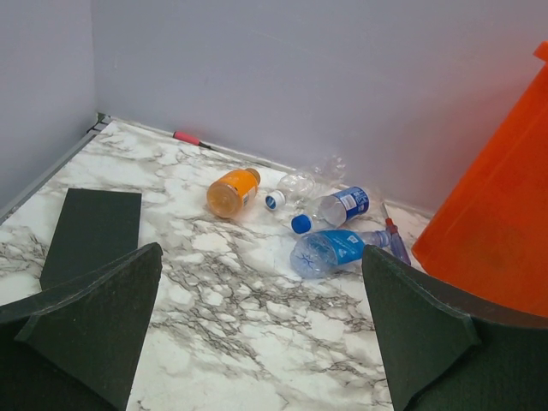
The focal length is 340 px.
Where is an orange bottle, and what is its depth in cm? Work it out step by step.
Position in the image: (233, 192)
Endpoints: (222, 177), (246, 205)
Apparent size = sqrt((246 - 222)^2 + (205 - 177)^2) = 37 px
True size: about 5.8 cm
Depth = focal length * true size / apparent size = 340 * 5.8 / 37 = 53.3 cm
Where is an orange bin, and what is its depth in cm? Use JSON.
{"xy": [484, 244], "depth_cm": 51.9}
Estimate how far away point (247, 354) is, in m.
0.403
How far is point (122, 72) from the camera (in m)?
0.648
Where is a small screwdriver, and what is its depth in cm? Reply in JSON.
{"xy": [396, 243], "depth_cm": 62.6}
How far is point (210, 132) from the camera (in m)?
0.713
